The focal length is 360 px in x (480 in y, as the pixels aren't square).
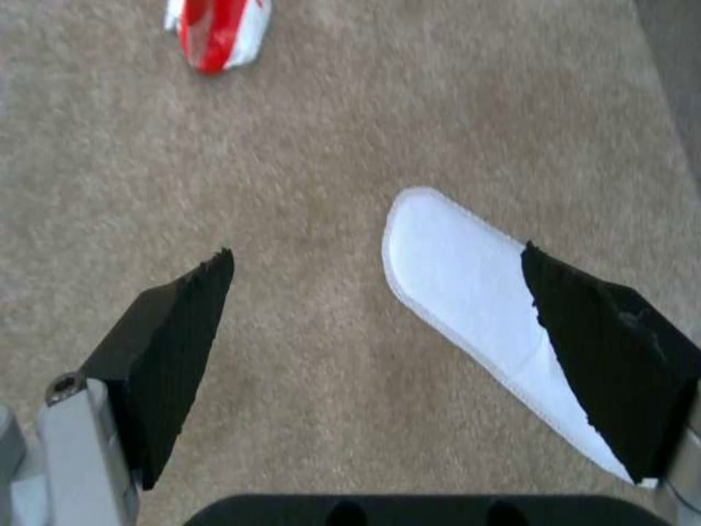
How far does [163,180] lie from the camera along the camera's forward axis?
273 millimetres

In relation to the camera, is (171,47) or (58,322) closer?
(58,322)

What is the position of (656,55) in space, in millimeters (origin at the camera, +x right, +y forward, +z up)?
(357, 416, 184)

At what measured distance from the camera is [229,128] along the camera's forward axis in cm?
29.5

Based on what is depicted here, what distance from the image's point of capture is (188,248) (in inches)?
10.41

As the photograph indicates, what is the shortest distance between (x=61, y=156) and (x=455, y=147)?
32.1 centimetres

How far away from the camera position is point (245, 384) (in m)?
0.25

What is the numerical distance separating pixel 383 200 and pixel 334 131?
0.06 metres

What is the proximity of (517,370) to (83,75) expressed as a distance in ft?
1.26

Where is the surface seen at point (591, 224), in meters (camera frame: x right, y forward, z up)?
(0.229, 0.339, 0.029)

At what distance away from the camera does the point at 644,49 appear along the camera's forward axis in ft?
1.37

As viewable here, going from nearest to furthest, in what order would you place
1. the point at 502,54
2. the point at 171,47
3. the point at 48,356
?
1. the point at 48,356
2. the point at 171,47
3. the point at 502,54

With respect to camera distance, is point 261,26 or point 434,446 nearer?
point 434,446

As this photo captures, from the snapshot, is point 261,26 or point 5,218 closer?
point 5,218

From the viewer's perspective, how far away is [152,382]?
0.254 ft

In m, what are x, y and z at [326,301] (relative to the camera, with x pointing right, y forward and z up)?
(-0.020, 0.275, -0.021)

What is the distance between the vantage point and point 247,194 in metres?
0.28

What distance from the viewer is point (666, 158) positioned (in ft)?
1.24

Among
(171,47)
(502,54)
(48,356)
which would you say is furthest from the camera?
(502,54)

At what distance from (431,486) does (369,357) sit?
81mm

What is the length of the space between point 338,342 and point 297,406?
45 mm

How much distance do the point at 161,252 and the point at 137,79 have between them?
117 mm

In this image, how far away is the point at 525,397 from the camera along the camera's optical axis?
10.82 inches
